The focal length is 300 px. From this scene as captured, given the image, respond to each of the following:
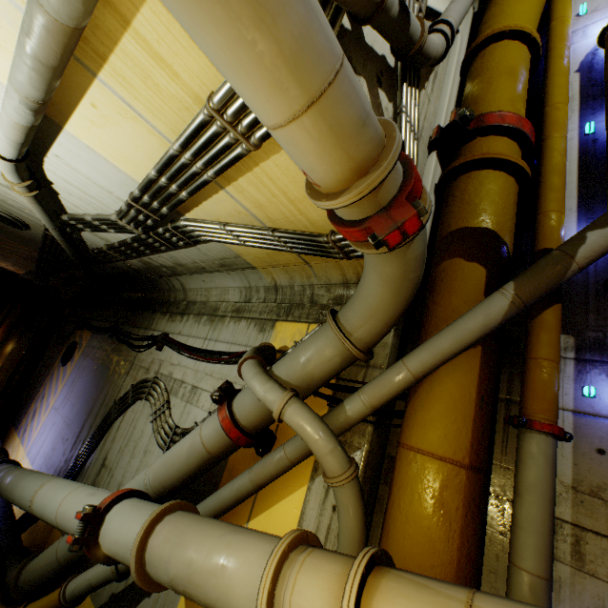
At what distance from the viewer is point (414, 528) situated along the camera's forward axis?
90.1 inches

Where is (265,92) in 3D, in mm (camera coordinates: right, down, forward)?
(-171, -936, 1354)

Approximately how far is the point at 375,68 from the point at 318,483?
408 centimetres

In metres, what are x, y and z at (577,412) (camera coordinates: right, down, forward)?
(2.29, 0.91, 2.55)

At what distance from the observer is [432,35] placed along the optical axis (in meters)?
3.01

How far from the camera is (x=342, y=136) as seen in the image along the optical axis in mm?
1529

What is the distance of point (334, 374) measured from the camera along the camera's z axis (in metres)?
3.05

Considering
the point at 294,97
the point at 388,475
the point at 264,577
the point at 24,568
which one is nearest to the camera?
the point at 294,97

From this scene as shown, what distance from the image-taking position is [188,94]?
218 centimetres

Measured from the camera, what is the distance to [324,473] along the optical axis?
2.71 metres

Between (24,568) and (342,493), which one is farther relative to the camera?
(24,568)

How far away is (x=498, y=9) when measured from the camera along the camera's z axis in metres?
4.18

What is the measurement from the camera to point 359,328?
2820 mm

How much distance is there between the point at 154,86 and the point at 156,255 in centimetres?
396

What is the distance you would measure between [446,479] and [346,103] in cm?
261

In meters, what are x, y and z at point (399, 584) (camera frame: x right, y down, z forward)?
(0.48, 1.42, 1.54)

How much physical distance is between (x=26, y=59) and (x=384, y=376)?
348 cm

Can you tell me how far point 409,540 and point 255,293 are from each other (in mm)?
3859

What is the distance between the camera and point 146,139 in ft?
9.06

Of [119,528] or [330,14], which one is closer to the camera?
[330,14]

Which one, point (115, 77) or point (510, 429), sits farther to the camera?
point (510, 429)

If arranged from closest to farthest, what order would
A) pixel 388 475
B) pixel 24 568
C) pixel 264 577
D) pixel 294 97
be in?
pixel 294 97 < pixel 264 577 < pixel 388 475 < pixel 24 568

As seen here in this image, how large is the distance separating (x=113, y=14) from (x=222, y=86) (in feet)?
2.40
